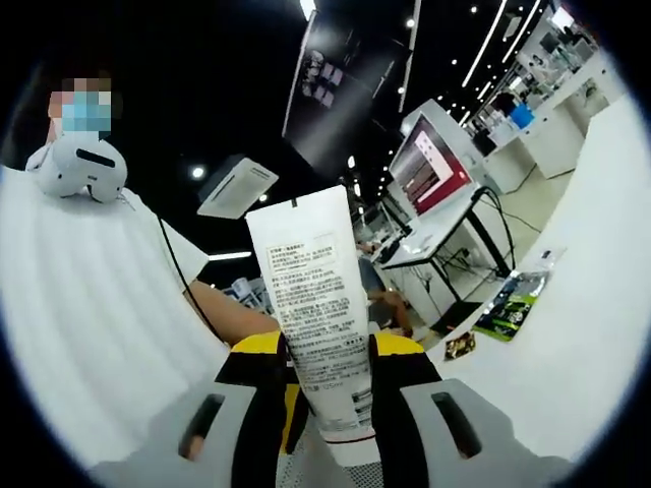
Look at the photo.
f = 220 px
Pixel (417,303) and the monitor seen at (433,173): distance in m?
1.43

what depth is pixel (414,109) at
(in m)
4.04

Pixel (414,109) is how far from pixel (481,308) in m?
5.18

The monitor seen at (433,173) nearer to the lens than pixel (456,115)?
yep

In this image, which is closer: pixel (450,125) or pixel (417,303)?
pixel (417,303)

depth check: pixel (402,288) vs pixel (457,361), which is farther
pixel (402,288)

